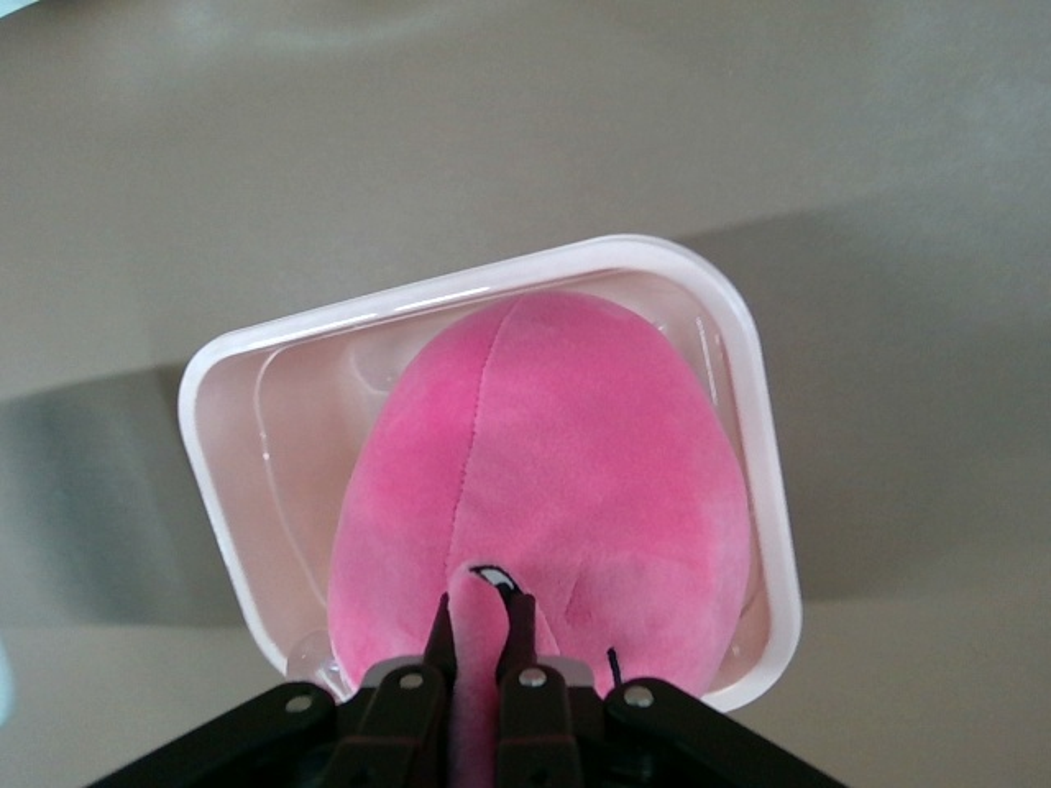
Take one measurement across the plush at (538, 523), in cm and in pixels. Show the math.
Real span ≈ 13.7 cm
Endpoints: (328, 614), (728, 442)
Span in the image = √((728 - 328)² + (614 - 442)²) = 435 px
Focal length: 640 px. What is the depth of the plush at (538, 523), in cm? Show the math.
Depth = focal length · real span / span in the image = 640 · 13.7 / 435 = 20.2 cm
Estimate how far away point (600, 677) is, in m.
0.164
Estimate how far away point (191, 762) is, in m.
0.095
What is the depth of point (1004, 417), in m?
0.361
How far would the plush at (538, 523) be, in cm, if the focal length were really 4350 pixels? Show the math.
Depth = focal length · real span / span in the image = 4350 · 13.7 / 435 = 137.0 cm
